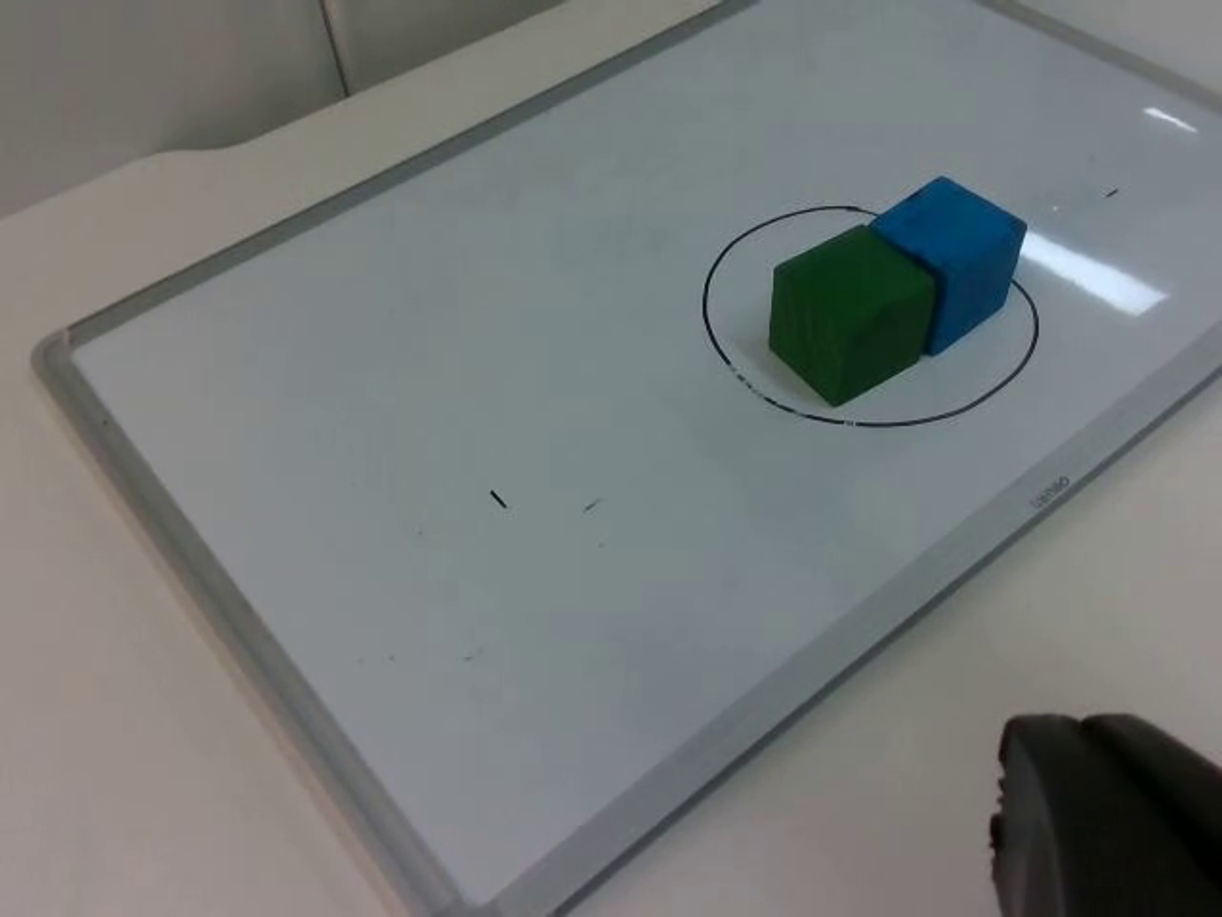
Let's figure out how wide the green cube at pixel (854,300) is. 7.7 cm
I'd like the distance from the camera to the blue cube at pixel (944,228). 51.8 cm
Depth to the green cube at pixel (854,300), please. 49.4 cm
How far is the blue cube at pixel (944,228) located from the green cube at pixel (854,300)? 6.2 cm
